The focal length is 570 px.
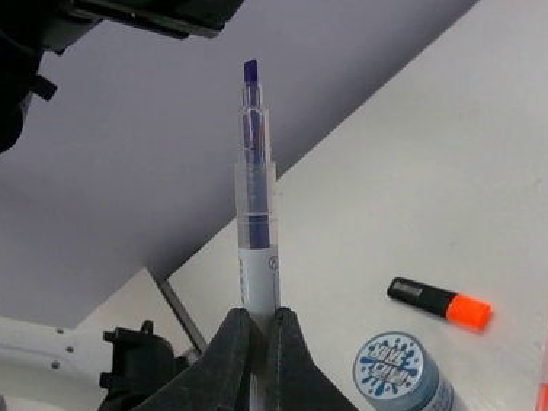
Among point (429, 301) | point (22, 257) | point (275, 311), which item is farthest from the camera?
point (22, 257)

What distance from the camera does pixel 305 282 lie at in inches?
25.63

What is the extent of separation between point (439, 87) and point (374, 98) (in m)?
0.096

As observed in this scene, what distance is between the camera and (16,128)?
0.313 metres

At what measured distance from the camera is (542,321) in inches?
18.86

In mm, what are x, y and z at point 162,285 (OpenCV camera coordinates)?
(-155, 112, 788)

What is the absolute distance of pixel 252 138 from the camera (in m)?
0.138

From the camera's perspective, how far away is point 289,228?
727 millimetres

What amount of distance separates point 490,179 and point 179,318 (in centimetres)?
40.5

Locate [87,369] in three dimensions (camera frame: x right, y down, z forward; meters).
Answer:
(-0.156, 0.138, 0.472)

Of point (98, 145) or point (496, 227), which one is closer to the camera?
point (496, 227)

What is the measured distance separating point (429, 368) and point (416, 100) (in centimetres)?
42.5

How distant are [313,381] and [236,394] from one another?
1.3 cm

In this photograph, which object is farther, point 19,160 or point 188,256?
point 188,256

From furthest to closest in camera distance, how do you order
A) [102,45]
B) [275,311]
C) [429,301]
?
[102,45] → [429,301] → [275,311]

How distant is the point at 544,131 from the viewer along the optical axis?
618mm

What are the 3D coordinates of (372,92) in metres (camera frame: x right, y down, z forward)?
(0.151, -0.171, 0.883)

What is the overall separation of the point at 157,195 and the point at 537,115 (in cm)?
48.4

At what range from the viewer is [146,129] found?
0.744 m

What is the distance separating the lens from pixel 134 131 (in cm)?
73.9

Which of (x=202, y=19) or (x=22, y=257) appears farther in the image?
(x=22, y=257)

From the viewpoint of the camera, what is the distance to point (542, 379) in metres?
0.444

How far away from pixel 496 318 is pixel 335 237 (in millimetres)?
224
